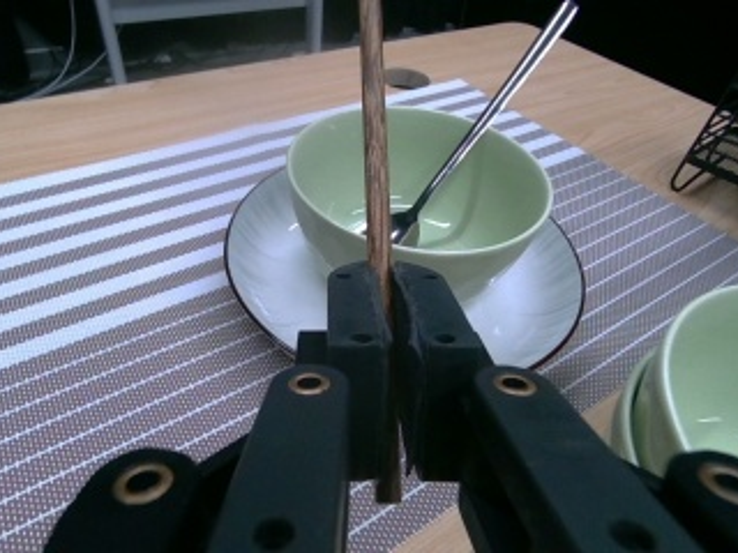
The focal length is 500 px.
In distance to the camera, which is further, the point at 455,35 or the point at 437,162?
the point at 455,35

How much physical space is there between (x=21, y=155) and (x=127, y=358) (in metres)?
0.202

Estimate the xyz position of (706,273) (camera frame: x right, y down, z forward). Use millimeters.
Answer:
(209, -2, 324)

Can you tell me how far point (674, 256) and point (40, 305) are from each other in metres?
0.370

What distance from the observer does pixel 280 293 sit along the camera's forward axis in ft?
0.821

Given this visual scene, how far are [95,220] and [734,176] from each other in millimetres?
418

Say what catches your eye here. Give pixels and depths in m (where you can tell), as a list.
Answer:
- single brown chopstick (374, 148)
- green bowl (420, 192): 0.289 m
- metal spoon (490, 109): 0.267 m

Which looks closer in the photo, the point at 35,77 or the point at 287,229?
the point at 287,229

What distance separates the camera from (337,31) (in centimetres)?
218.3

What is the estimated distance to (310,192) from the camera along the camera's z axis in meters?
0.251

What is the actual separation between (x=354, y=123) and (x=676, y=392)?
18.7cm

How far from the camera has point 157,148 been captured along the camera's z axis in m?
0.348

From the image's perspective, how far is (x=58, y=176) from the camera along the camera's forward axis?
312 millimetres

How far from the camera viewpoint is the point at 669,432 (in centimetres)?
13.0

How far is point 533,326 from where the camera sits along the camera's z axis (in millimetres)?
248

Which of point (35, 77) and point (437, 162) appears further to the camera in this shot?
point (35, 77)

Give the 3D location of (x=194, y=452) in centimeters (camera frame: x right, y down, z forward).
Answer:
(-7.0, 7.0, 19.5)

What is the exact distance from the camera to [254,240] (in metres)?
0.262
